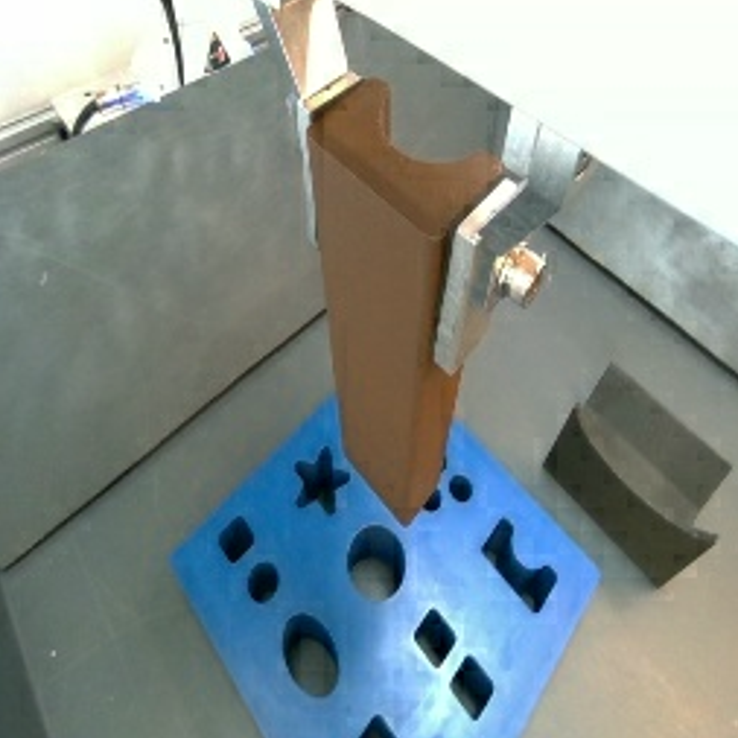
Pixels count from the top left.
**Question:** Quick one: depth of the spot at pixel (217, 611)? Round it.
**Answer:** Approx. 32 centimeters

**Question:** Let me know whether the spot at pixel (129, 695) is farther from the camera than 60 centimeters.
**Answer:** No

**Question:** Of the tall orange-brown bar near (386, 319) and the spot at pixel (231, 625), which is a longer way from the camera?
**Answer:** The spot at pixel (231, 625)

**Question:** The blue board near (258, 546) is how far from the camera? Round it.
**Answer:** Approx. 34 centimeters

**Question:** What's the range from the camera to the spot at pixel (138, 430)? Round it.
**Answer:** Approx. 41 centimeters

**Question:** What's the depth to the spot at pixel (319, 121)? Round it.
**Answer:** Approx. 13 centimeters

